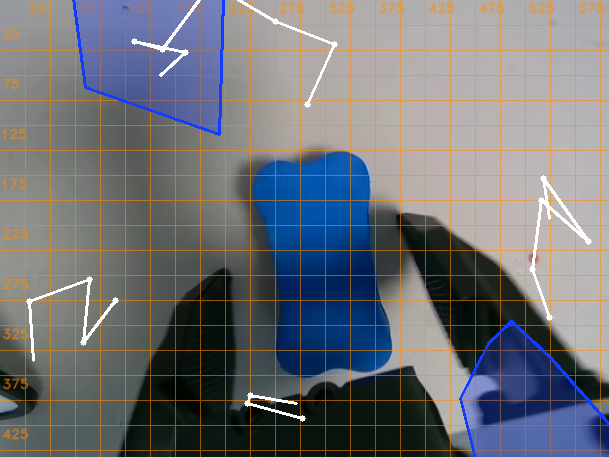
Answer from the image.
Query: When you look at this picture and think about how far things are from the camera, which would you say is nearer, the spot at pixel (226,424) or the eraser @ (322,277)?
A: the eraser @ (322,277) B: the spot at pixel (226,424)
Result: B
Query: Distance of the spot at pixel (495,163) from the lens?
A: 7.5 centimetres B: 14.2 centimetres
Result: B
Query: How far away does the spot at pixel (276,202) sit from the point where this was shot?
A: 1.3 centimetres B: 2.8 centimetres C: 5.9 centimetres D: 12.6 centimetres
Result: D
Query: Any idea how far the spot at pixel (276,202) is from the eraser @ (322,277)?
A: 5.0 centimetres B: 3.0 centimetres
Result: B
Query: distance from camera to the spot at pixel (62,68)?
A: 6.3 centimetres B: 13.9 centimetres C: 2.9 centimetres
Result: B
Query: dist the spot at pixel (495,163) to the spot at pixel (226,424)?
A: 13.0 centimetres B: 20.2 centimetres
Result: A
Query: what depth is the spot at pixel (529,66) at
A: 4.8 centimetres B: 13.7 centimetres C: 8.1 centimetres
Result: B
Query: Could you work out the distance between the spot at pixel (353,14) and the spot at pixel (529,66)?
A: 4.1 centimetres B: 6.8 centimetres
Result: B
